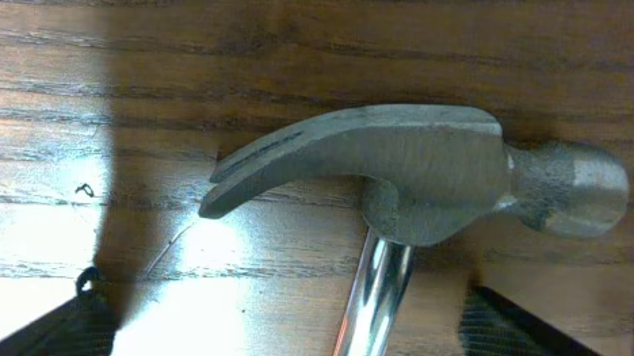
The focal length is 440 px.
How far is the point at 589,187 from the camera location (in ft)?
0.246

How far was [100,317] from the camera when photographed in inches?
3.44

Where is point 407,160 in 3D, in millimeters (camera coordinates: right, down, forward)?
(14, -3, 72)

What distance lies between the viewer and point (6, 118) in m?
0.076

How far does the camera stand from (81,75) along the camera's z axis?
0.074 metres

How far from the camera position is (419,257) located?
0.094m

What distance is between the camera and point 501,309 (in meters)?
0.087

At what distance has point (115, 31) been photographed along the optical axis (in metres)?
0.071

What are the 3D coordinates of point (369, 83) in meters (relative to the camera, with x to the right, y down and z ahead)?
(0.009, -0.017, 0.078)

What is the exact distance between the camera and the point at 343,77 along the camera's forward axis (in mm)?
77

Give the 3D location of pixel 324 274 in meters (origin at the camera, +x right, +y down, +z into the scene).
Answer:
(0.001, 0.020, 0.094)

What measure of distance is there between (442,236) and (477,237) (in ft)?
0.057

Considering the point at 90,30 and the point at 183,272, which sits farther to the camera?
the point at 183,272

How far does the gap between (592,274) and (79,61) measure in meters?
0.110

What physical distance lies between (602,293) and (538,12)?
0.063m

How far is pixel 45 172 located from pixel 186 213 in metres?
0.028

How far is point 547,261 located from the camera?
3.77 inches

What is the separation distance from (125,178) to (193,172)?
13mm

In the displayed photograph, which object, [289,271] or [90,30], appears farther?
[289,271]
